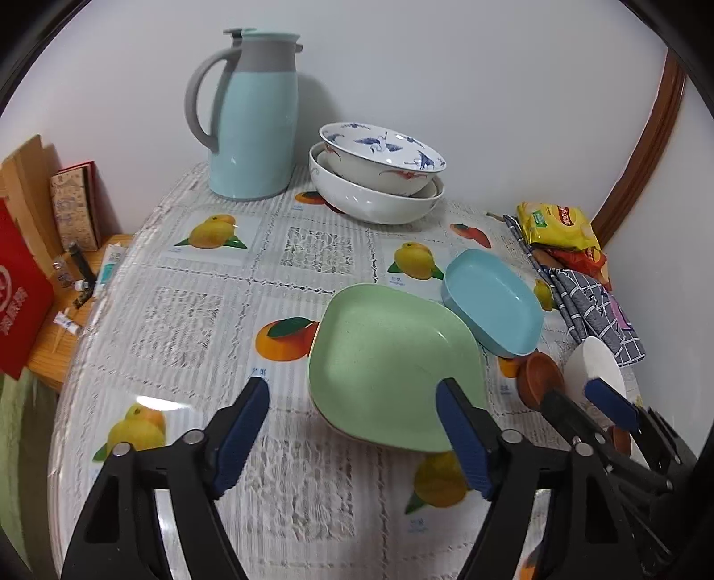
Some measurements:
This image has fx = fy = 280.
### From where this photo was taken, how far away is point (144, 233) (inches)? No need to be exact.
10 inches

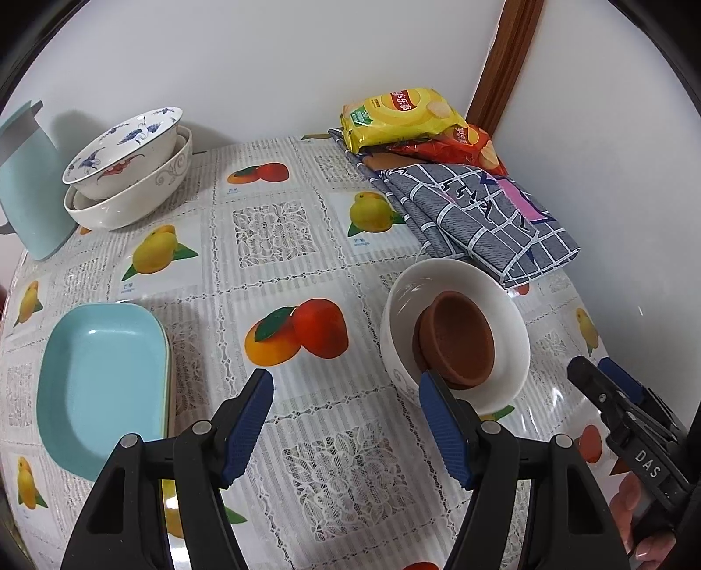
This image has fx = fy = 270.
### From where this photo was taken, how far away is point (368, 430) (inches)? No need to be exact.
7 inches

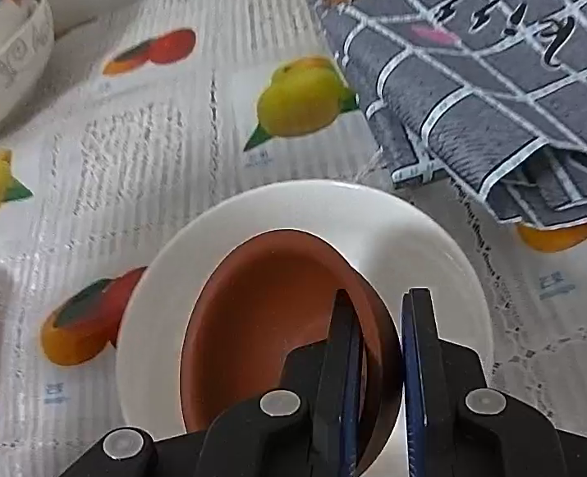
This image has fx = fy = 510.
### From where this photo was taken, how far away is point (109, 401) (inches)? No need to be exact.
9 inches

